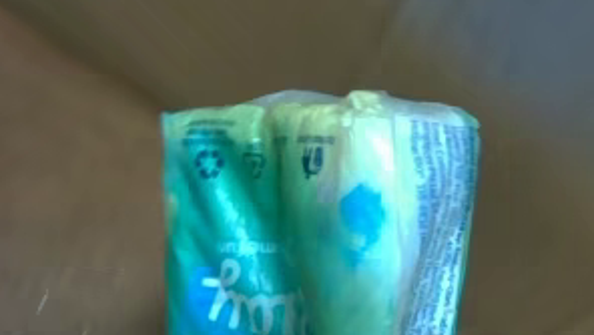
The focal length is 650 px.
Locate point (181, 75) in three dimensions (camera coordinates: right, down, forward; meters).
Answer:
(-0.054, -0.044, 0.323)

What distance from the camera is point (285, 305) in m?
0.093

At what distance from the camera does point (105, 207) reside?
30.5 cm

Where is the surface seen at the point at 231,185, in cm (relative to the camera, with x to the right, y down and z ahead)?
(-0.9, 0.3, 9.5)

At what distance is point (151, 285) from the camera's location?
0.290 metres

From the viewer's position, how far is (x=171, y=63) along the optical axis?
32.2 cm

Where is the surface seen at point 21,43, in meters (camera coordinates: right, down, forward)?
(-0.136, -0.062, 0.344)

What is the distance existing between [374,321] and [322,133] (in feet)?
0.085

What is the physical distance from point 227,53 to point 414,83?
9.1 cm

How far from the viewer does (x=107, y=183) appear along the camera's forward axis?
312 mm

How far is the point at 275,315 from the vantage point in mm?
94

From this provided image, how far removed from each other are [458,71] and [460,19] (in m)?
0.021

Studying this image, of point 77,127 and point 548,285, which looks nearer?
point 548,285

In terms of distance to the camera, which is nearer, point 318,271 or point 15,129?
point 318,271

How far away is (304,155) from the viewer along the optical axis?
0.288 ft

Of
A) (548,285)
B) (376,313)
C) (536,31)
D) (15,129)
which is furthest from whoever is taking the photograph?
(15,129)

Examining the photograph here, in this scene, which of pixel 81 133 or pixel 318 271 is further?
pixel 81 133

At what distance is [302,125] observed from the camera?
0.088m

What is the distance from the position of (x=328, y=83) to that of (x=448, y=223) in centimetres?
18.2

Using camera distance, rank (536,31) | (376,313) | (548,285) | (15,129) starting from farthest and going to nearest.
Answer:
1. (15,129)
2. (548,285)
3. (536,31)
4. (376,313)

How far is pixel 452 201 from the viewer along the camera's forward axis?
0.100 metres

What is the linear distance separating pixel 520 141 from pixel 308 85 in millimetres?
94
